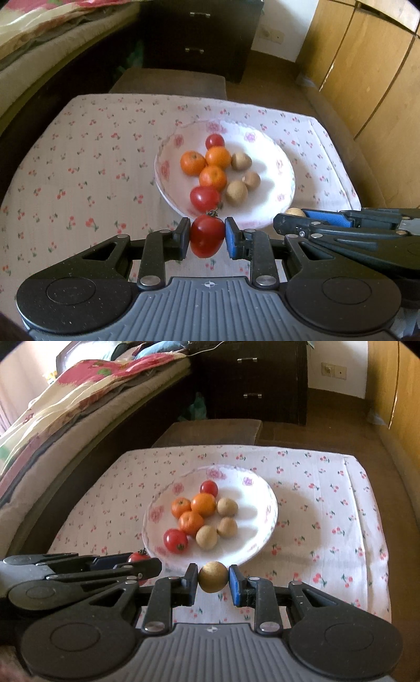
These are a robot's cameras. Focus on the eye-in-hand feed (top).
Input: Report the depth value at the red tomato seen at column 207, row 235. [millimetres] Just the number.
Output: 142
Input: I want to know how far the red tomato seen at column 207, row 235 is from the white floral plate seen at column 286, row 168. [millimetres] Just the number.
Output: 172
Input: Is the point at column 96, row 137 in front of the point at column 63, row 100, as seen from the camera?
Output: Yes
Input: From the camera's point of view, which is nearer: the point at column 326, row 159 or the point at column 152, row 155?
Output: point at column 152, row 155
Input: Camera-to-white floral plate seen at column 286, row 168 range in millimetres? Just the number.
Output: 262
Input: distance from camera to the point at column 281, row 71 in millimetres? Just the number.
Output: 1225
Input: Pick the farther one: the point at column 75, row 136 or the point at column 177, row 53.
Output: point at column 177, row 53
